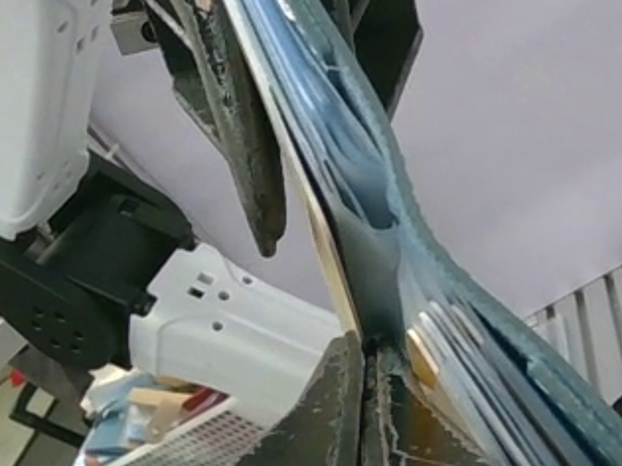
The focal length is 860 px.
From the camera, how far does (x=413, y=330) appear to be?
105mm

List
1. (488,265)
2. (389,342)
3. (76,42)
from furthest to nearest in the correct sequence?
(488,265), (76,42), (389,342)

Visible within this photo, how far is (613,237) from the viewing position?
715 mm

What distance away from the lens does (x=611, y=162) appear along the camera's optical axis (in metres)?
0.682

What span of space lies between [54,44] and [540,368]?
295 mm

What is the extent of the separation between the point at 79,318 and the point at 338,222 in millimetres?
354

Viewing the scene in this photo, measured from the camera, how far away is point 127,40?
220mm

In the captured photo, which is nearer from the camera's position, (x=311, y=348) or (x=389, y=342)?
(x=389, y=342)

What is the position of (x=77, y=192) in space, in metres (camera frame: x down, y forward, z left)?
(-0.021, 0.463, 0.122)

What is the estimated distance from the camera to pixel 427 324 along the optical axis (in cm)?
10.3

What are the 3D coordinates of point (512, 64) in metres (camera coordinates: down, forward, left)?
(-0.131, 0.655, -0.157)

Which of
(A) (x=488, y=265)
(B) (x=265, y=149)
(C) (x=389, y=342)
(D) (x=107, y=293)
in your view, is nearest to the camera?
(C) (x=389, y=342)

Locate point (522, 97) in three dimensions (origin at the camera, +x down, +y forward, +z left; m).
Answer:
(-0.107, 0.667, -0.168)

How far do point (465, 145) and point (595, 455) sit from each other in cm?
61.7

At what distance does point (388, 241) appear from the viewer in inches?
3.89

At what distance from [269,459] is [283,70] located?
1.79 inches

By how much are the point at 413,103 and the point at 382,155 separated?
601 mm

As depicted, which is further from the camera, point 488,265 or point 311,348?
point 488,265

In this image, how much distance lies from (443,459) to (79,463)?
982 mm

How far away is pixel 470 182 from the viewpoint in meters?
0.712

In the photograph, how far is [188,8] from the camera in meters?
0.160

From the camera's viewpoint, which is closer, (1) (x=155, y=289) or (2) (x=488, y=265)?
(1) (x=155, y=289)

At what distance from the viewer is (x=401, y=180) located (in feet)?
0.323
